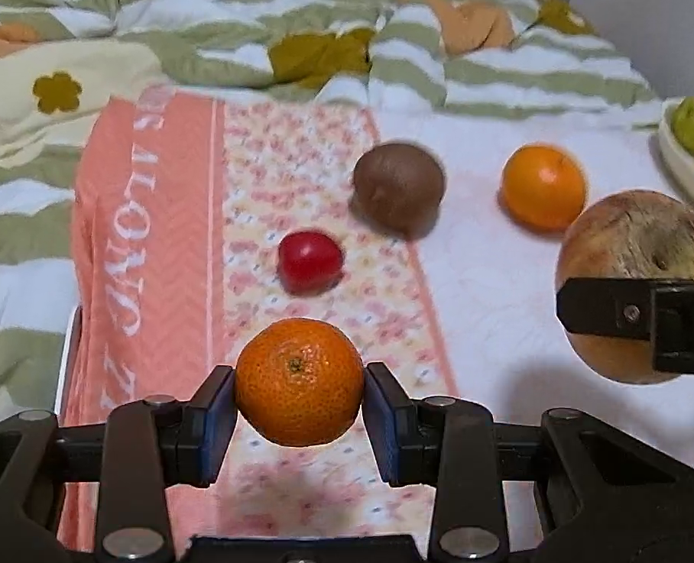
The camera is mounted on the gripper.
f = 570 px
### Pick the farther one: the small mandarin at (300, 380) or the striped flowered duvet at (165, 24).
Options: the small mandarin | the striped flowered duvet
the striped flowered duvet

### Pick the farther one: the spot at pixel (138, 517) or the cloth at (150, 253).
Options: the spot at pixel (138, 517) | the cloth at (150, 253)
the cloth at (150, 253)

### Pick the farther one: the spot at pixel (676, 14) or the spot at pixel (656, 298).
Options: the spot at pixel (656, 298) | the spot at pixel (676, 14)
the spot at pixel (676, 14)

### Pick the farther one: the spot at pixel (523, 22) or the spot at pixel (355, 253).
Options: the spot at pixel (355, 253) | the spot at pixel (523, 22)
the spot at pixel (523, 22)

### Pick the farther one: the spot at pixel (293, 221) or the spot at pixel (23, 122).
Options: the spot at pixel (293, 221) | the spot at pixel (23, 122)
the spot at pixel (23, 122)

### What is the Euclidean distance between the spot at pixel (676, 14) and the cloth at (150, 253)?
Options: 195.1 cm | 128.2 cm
128.2 cm

